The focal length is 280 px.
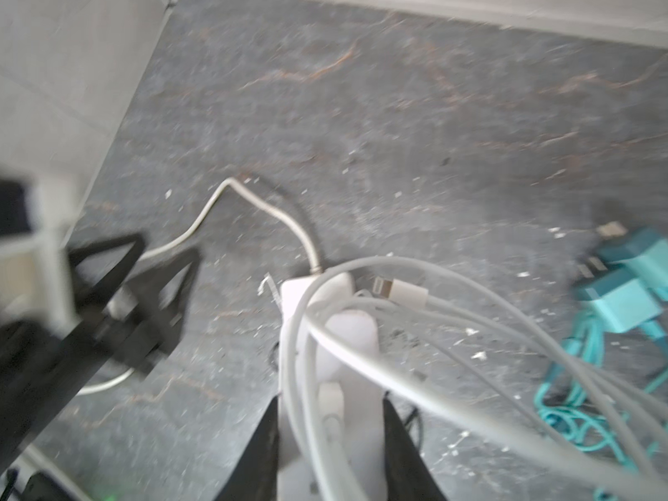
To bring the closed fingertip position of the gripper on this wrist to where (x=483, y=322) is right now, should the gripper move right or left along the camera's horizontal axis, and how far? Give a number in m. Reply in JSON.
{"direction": "right", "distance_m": 0.154}

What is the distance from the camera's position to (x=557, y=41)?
0.319m

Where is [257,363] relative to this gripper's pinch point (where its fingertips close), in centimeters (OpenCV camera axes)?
(-9.2, 7.8, 24.6)

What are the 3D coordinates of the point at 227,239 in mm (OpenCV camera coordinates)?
(-144, -14, 379)

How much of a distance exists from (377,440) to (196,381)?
1.156ft

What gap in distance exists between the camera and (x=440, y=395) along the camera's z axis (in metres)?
0.065

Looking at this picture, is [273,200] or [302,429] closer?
[302,429]

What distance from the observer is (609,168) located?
287mm

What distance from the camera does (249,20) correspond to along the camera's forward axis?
0.435 meters

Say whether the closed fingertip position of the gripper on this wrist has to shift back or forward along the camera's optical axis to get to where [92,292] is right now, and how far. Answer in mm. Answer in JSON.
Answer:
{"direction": "forward", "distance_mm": 99}

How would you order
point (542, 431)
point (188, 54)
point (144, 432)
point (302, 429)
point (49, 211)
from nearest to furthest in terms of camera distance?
point (302, 429)
point (49, 211)
point (542, 431)
point (144, 432)
point (188, 54)

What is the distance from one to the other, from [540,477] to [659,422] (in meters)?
0.110

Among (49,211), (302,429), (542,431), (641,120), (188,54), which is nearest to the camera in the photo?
(302,429)

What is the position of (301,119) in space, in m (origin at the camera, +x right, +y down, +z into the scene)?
(-0.045, -0.168, 0.383)

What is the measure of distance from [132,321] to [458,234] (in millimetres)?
307

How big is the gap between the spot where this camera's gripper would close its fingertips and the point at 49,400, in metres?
0.195

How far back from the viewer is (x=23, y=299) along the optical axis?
16.8 cm

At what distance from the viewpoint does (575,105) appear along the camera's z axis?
0.304 metres

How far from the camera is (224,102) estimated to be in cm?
42.0

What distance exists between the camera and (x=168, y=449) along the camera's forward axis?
349mm

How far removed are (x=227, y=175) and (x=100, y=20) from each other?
359 millimetres

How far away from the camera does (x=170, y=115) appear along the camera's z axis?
1.448 feet

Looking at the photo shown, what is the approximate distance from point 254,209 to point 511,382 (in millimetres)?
347

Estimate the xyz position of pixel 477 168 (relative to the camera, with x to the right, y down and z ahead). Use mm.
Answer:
(162, -87, 317)

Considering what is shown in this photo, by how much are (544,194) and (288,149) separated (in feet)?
1.004

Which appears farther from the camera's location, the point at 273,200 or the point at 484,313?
the point at 273,200
